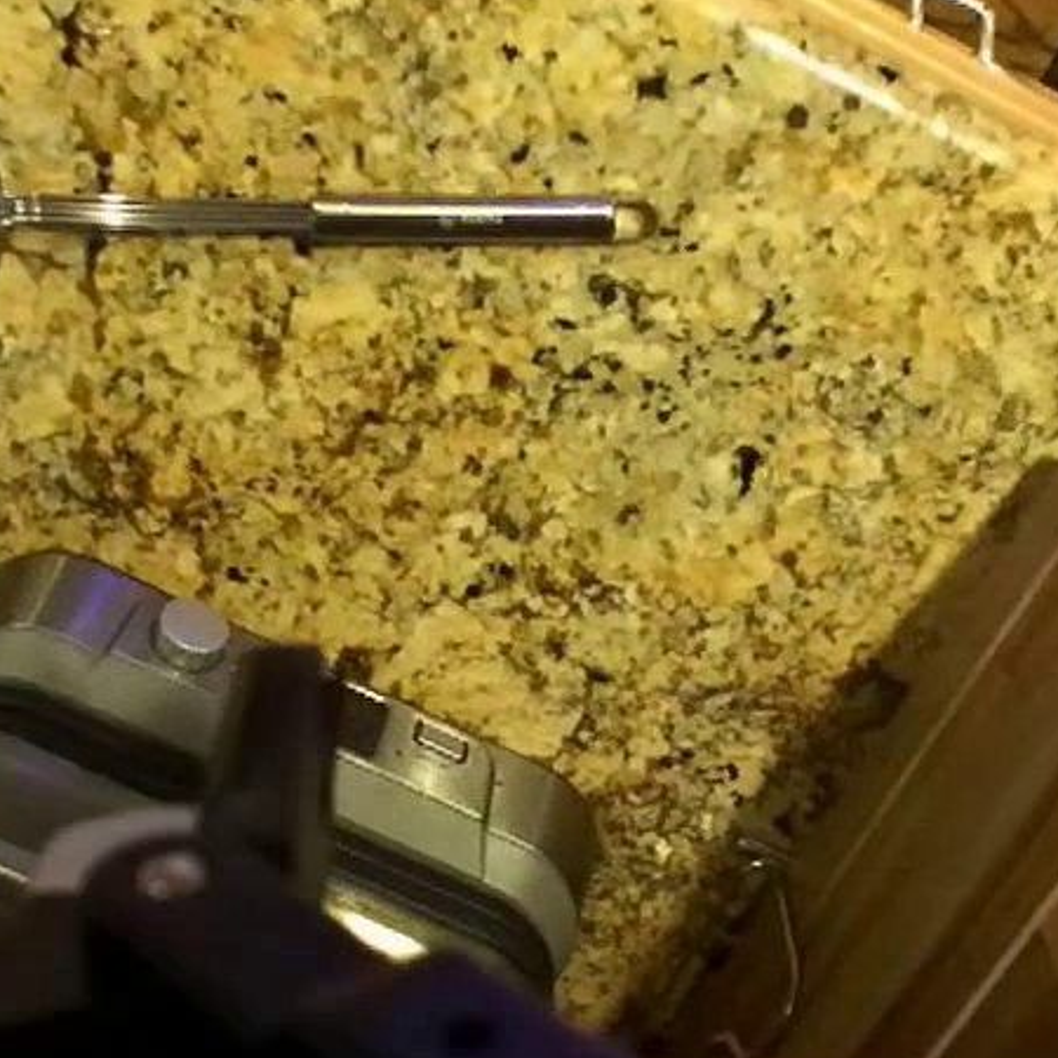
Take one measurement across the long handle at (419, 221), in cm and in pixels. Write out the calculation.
True size ~ 26.1 cm
Edges: (3, 221), (652, 221)
Size in the image = 652 - 3 = 649 px
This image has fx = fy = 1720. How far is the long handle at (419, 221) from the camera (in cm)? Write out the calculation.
Distance = focal length * true size / size in the image = 1720 * 26.1 / 649 = 69.2 cm
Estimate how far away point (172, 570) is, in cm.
75.7
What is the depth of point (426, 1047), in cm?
9.1
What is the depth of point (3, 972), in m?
0.113
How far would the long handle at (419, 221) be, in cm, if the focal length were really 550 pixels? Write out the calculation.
Distance = focal length * true size / size in the image = 550 * 26.1 / 649 = 22.1 cm
